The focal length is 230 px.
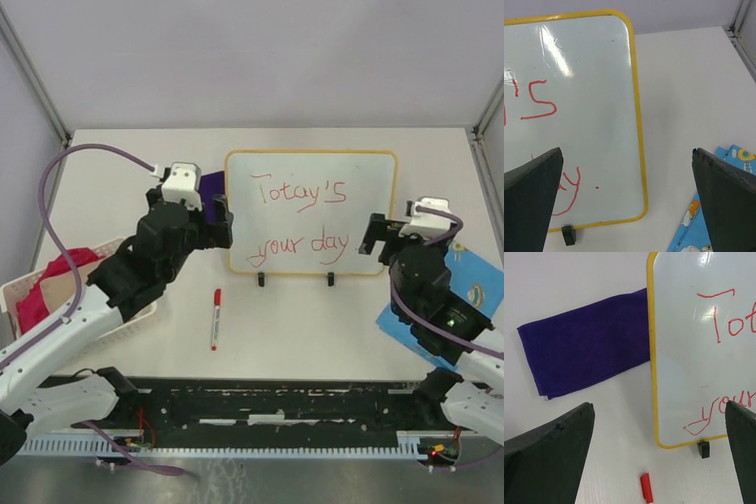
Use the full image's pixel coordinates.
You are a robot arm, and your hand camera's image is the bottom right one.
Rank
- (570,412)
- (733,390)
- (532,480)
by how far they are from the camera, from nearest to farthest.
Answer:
(532,480) < (570,412) < (733,390)

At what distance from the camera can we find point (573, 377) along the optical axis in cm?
40.6

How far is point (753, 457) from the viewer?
0.314 ft

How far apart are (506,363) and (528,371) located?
1.62 inches

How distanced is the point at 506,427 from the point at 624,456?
193mm

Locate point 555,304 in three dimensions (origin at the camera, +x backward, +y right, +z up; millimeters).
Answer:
(-473, -144, 146)

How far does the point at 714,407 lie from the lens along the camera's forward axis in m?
0.313

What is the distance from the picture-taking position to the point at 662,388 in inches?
11.13

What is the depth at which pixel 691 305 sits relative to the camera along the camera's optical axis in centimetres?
23.3

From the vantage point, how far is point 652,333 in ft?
0.802

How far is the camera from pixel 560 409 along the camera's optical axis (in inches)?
15.59

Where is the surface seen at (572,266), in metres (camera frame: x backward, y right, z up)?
(-0.511, -0.123, 0.240)

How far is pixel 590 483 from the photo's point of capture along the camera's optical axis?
0.354 m

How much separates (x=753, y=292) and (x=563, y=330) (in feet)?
1.072

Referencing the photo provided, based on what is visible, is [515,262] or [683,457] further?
[515,262]

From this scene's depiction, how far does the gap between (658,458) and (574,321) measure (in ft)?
0.958

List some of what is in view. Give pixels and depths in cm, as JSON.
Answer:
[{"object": "purple cloth", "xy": [583, 349], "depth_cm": 42.4}, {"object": "whiteboard", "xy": [751, 378], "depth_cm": 29.4}]

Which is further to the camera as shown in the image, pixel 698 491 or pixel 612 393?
pixel 612 393
